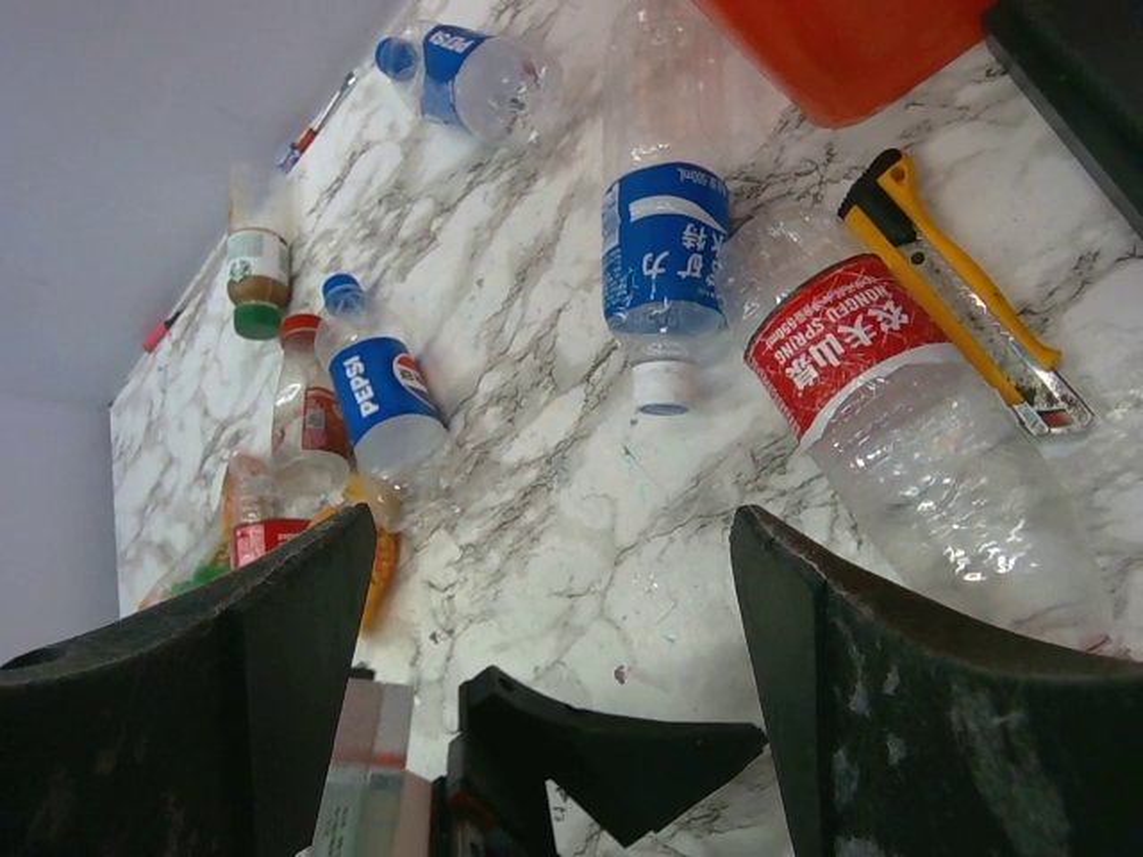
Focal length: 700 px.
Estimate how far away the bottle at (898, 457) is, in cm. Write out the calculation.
Physical size ≈ 6.7 cm
Opposite edges: (843, 501), (990, 387)
Apparent size = √((990 − 843)² + (501 − 387)²) = 186 px
Depth = focal length × physical size ÷ apparent size = 700 × 6.7 ÷ 186 = 25.2 cm
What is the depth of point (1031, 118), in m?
0.289
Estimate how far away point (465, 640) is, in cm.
45.2
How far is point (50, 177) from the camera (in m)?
0.659
